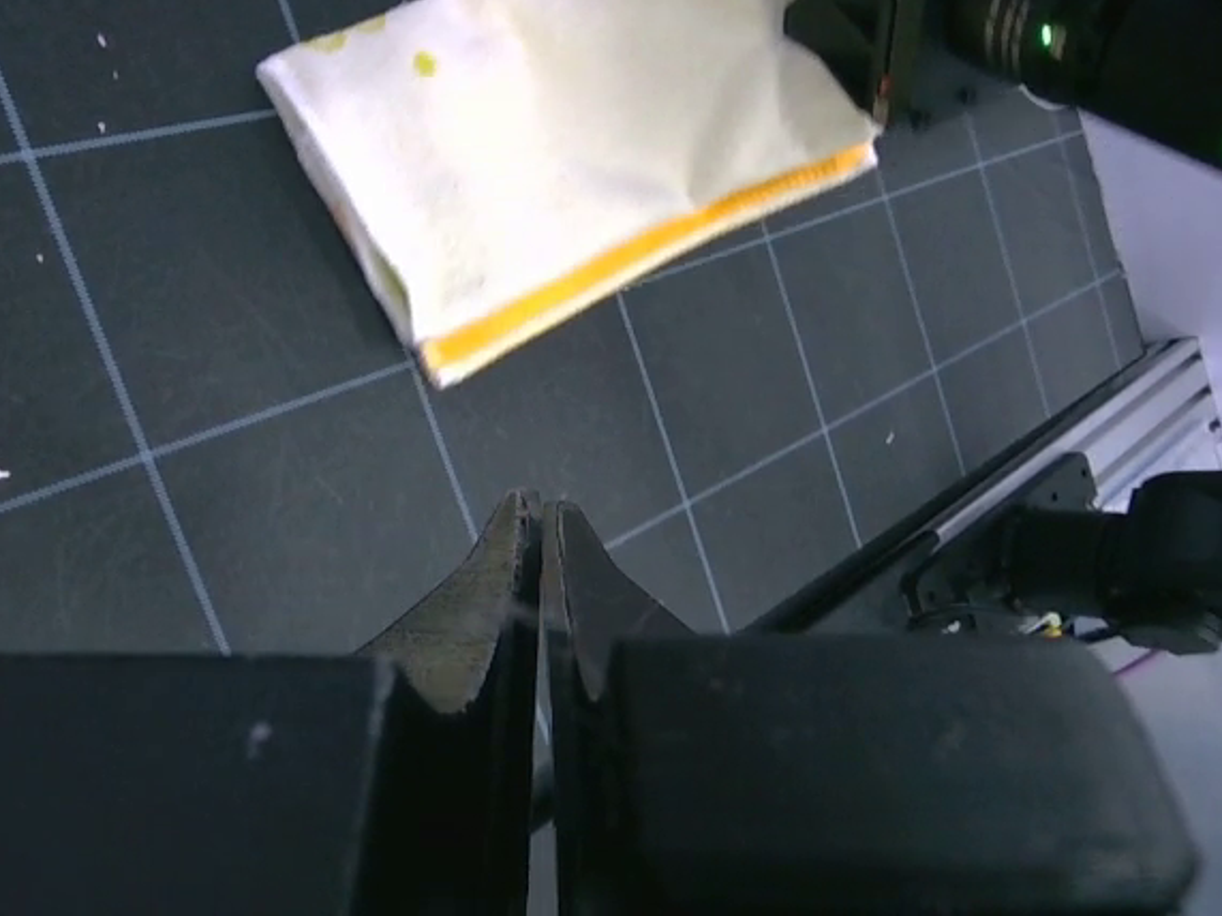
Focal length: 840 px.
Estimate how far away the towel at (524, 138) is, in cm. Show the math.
Actual span ≈ 20.3 cm
Endpoints: (342, 230), (784, 9)
Apparent span = √((784 − 342)² + (230 − 9)²) = 494 px
Distance = focal length × actual span / apparent span = 840 × 20.3 / 494 = 34.5 cm
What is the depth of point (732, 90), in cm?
35.5
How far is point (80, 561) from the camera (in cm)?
27.9
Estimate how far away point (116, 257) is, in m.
0.29
